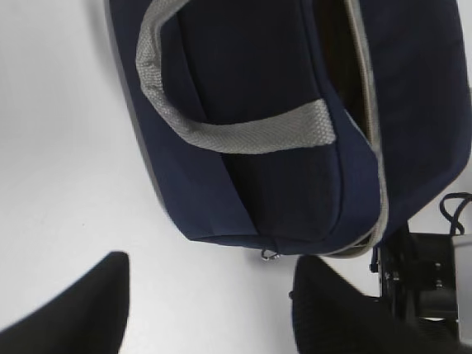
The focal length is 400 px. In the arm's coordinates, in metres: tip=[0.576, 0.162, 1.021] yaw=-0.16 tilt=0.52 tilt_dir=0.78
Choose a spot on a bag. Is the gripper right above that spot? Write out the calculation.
Bag: pixel (304, 123)
Spot straight below the gripper: (120, 233)
Offset right in the picture ≈ 0.044 m
Offset up in the picture ≈ 0.059 m
Picture right, in the arm's axes = (cos(yaw), sin(yaw)) = (cos(-0.16), sin(-0.16)) = (0.987, -0.159)
Picture up, in the arm's axes = (-sin(yaw), cos(yaw)) = (0.159, 0.987)
Move = offset right × picture right + offset up × picture up = 0.044 × (0.987, -0.159) + 0.059 × (0.159, 0.987) = (0.053, 0.051) m
Goal = tip + move = (0.576, 0.162) + (0.053, 0.051) = (0.629, 0.213) m
Distance to move = √(0.053² + 0.051²) = 0.074 m
Lined up (within 0.02 m)? 0.074 ≥ 0.02, so no
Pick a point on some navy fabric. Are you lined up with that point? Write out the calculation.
Navy fabric: pixel (414, 35)
Spot straight below the gripper: (120, 233)
Offset right in the picture ≈ 0.125 m
Offset up in the picture ≈ 0.115 m
Picture right, in the arm's axes = (cos(yaw), sin(yaw)) = (cos(-0.16), sin(-0.16)) = (0.987, -0.159)
Picture up, in the arm's axes = (-sin(yaw), cos(yaw)) = (0.159, 0.987)
Move = offset right × picture right + offset up × picture up = 0.125 × (0.987, -0.159) + 0.115 × (0.159, 0.987) = (0.142, 0.094) m
Goal = tip + move = (0.576, 0.162) + (0.142, 0.094) = (0.718, 0.256) m
Distance to move = √(0.142² + 0.094²) = 0.170 m
Lined up (within 0.02 m)? 0.170 ≥ 0.02, so no
